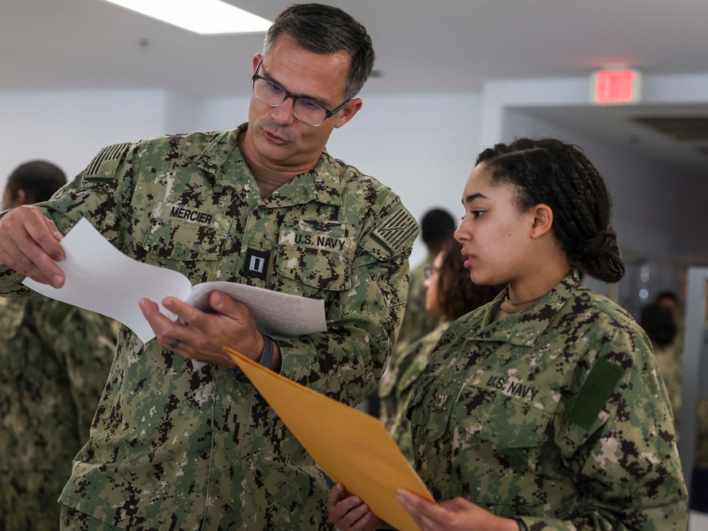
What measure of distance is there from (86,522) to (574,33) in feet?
14.8

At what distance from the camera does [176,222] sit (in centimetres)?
159

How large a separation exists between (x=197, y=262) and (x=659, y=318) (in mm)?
4119

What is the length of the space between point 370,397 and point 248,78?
3.08 metres

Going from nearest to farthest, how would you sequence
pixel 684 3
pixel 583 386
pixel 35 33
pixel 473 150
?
pixel 583 386, pixel 684 3, pixel 35 33, pixel 473 150

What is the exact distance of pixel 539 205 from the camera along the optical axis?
142 cm

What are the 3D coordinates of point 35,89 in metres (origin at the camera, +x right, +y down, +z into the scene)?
(-3.17, -1.75, 8.39)

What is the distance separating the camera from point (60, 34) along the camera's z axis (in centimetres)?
607

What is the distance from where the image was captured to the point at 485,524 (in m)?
1.15

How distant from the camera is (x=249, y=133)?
5.54 feet

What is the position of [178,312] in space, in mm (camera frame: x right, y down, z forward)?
(-262, 70, 1259)

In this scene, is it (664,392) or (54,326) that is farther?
(54,326)

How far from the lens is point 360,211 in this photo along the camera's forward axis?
5.48 ft

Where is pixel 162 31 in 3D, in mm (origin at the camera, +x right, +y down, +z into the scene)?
(-1307, -1601, 5757)

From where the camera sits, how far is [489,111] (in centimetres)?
675

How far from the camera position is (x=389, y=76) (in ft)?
21.9

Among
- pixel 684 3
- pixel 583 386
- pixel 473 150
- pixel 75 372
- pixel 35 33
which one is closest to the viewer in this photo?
pixel 583 386

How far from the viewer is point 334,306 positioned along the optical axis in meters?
1.63

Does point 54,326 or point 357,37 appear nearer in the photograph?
point 357,37

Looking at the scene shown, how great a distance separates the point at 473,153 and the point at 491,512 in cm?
610

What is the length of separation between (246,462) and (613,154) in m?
7.58

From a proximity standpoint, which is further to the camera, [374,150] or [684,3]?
[374,150]

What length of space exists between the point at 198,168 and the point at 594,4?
11.7 ft
